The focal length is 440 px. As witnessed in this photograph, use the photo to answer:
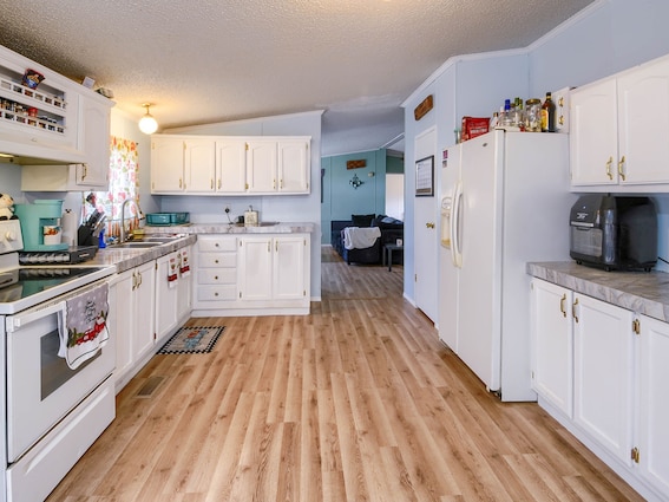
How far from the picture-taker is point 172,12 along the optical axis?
98.0 inches

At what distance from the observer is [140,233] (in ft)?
14.4

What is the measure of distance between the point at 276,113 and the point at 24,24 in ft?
10.8

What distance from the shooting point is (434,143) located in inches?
179

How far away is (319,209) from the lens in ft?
18.9

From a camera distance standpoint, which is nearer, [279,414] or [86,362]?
[86,362]

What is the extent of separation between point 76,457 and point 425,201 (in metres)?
3.90

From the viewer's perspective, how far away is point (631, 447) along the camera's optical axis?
5.95 feet

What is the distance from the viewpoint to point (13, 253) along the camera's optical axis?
2515mm

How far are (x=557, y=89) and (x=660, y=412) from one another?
2.50 metres

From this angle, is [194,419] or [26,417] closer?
[26,417]

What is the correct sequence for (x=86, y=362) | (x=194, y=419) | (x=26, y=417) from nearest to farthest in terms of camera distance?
(x=26, y=417) → (x=86, y=362) → (x=194, y=419)

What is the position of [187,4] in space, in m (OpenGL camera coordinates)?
(-0.79, 1.33, -2.42)

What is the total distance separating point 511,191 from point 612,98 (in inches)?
27.7

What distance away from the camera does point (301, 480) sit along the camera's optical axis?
200 centimetres

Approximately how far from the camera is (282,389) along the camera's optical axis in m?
3.00

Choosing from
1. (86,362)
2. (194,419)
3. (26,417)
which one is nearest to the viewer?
(26,417)

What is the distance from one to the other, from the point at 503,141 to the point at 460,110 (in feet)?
4.53

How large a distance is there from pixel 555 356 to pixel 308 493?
58.8 inches

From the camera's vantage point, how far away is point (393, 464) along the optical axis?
2111mm

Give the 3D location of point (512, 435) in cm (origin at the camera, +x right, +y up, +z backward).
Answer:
(96, -100, -237)

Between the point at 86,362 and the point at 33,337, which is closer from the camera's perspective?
the point at 33,337

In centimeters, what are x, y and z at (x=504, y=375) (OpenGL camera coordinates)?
(107, -78, -275)
